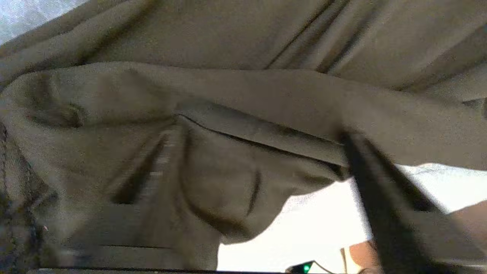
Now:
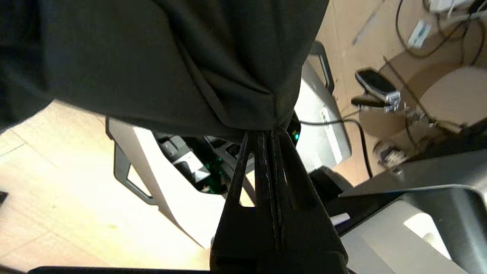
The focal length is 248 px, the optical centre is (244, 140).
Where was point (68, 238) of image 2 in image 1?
out of view
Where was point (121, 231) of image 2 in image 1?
out of view
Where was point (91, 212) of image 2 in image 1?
out of view
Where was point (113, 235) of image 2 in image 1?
out of view
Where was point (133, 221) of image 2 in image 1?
out of view
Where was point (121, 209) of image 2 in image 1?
out of view
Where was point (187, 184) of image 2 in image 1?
out of view
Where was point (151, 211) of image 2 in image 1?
out of view
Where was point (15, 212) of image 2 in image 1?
out of view
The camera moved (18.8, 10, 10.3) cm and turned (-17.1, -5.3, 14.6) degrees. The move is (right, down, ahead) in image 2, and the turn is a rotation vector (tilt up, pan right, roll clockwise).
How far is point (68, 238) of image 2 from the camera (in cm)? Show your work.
Match in image 1: out of view, so can't triangulate
Estimated depth ≈ 89.5 cm
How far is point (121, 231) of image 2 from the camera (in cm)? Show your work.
Match in image 1: out of view, so can't triangulate
Estimated depth ≈ 95.5 cm
